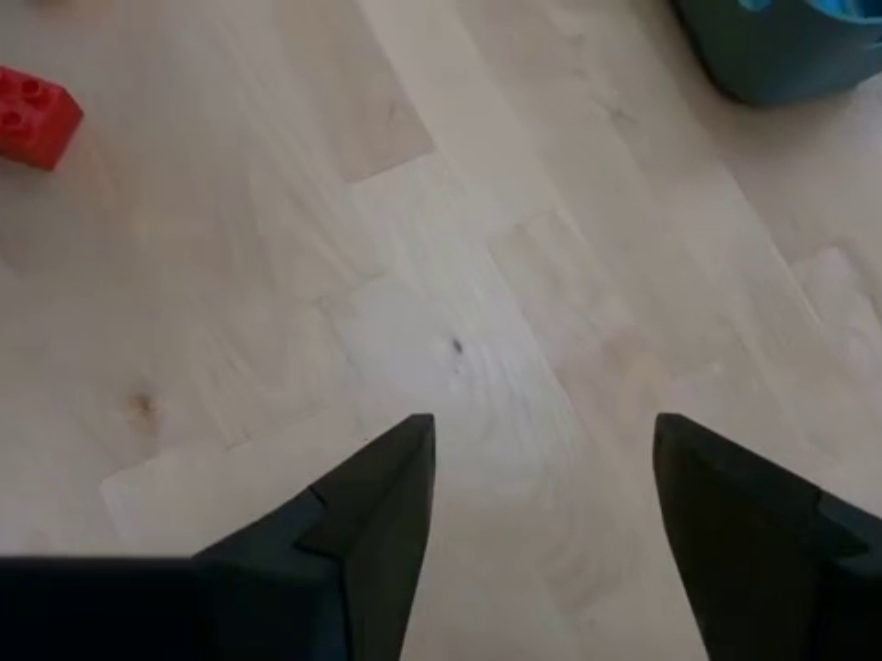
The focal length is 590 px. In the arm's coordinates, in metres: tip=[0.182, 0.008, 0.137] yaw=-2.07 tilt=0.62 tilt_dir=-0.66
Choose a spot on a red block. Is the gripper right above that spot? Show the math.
Red block: pixel (17, 116)
Spot straight below the gripper: (473, 467)
Gap right in the picture: about -0.192 m
Gap up in the picture: about 0.138 m
Picture right, in the arm's axes = (cos(yaw), sin(yaw)) = (cos(-2.07), sin(-2.07)) = (-0.479, -0.878)
Picture up, in the arm's axes = (-sin(yaw), cos(yaw)) = (0.878, -0.479)
Move = gap right * picture right + gap up * picture up = -0.192 * (-0.479, -0.878) + 0.138 * (0.878, -0.479) = (0.213, 0.102) m
Goal = tip + move = (0.182, 0.008) + (0.213, 0.102) = (0.395, 0.110) m
Distance to move = sqrt(0.213^2 + 0.102^2) = 0.236 m
Lined up (within 0.02 m)? 0.236 >= 0.02, so no
